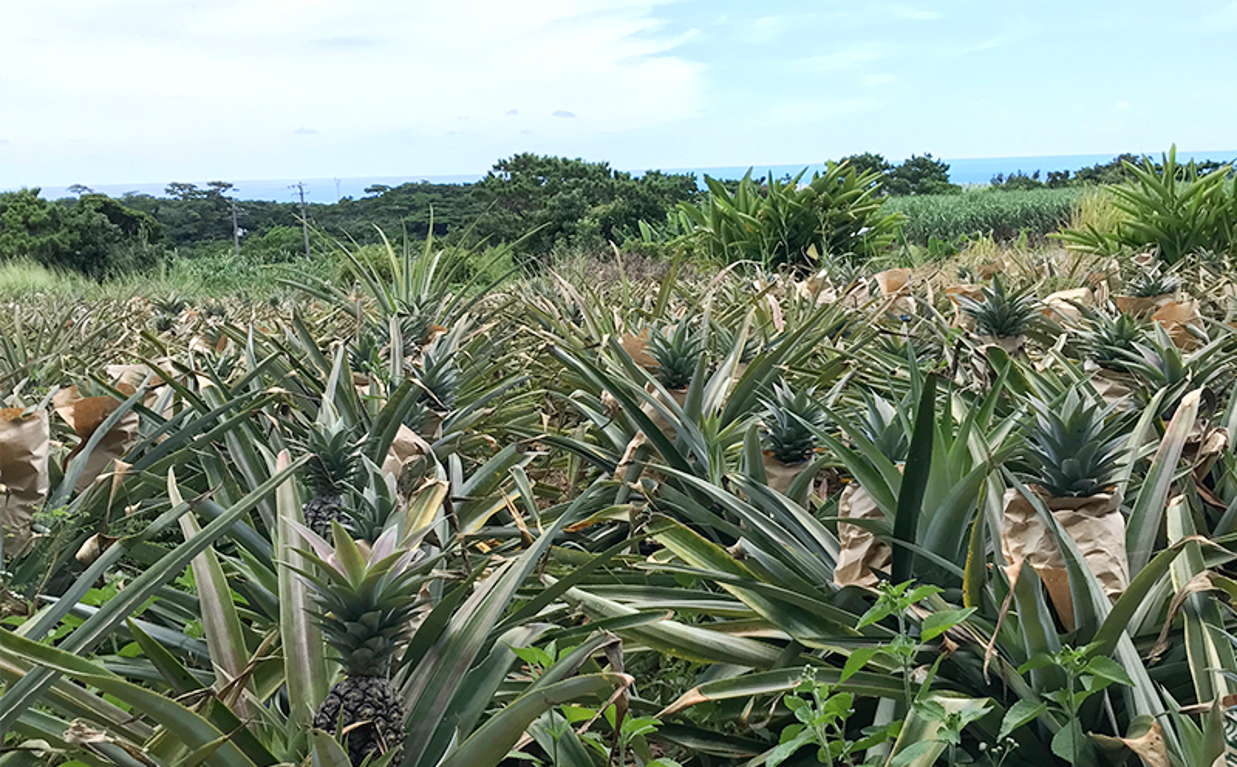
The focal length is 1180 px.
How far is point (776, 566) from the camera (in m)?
2.06
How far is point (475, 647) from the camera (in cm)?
182.2
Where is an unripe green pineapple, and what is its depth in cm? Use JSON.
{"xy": [328, 473], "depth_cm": 211.8}
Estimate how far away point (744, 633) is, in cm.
199.0
